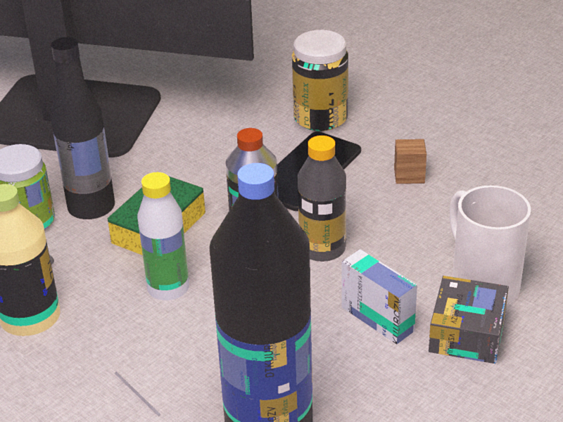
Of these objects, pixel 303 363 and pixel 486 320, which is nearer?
pixel 303 363

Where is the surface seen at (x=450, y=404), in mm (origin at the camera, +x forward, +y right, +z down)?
(1154, 171, 196)

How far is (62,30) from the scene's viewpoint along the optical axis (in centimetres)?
147.2

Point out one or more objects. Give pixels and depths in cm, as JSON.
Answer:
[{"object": "bottle", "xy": [162, 239], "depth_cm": 123.5}]

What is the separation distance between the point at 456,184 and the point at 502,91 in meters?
0.24

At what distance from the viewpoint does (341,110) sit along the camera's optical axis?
60.49 inches

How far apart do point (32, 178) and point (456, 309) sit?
518 mm

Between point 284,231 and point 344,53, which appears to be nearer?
point 284,231

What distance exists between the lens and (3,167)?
4.379ft

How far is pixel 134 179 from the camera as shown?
147.4 cm

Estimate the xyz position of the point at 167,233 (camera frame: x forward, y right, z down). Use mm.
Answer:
(1232, -123, 24)

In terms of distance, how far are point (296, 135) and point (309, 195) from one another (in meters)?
0.28

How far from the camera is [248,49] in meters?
1.45

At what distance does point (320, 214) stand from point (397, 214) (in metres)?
0.15

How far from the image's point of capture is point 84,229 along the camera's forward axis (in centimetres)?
139.5

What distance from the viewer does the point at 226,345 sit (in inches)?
40.58

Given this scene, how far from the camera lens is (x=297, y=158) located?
4.877ft

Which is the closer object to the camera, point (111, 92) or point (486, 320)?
point (486, 320)
